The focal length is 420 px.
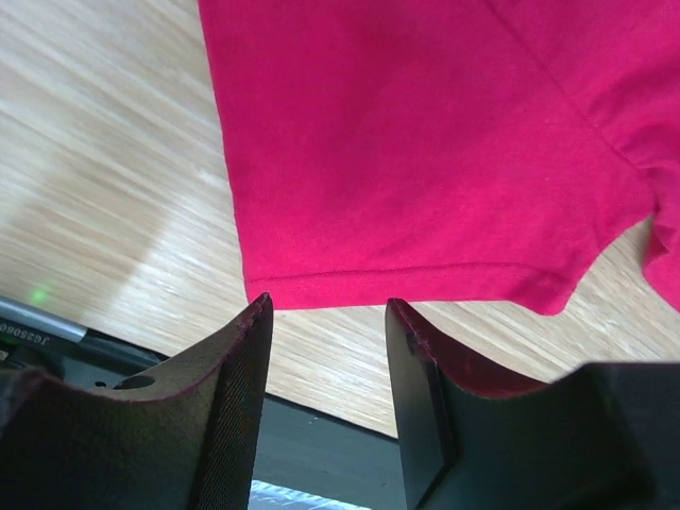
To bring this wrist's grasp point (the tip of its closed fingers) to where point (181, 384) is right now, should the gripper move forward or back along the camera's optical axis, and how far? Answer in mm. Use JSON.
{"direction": "back", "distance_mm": 74}

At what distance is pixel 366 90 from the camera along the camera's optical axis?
5.78 inches

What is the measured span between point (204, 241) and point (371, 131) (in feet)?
0.29

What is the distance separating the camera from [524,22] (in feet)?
0.44

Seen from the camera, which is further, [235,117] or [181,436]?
[235,117]

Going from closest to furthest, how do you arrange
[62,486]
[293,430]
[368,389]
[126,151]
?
[62,486]
[126,151]
[368,389]
[293,430]

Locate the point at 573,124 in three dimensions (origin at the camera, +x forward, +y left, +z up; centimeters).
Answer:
(15.6, -8.8, 5.0)

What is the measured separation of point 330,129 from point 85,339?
17.5 cm

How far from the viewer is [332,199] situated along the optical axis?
17.4cm

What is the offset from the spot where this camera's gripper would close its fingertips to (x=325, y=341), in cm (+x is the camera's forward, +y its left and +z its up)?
(8.7, 0.5, -2.9)

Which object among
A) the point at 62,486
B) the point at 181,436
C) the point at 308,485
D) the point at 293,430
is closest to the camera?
the point at 62,486

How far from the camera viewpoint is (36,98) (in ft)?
0.47

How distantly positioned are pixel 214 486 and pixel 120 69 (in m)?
0.13

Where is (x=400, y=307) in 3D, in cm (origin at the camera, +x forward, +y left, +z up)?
(13.4, -1.9, -1.6)

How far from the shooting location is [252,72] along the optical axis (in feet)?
0.46

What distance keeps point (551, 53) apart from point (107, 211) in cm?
17.9

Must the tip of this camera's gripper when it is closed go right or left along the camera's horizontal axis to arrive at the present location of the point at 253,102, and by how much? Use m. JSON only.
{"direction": "left", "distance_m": 0.028}

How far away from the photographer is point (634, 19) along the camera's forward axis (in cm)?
13.5

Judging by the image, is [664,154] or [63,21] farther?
[664,154]

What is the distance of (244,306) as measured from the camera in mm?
214

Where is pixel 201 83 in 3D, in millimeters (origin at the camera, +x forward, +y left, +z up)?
(142, 48, 60)

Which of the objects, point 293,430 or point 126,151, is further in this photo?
point 293,430

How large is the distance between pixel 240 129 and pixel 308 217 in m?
0.05

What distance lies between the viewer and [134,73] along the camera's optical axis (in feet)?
0.46

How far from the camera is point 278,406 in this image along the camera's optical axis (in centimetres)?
27.4

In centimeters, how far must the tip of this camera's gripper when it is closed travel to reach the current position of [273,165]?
6.1

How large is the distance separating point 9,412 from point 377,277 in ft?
0.58
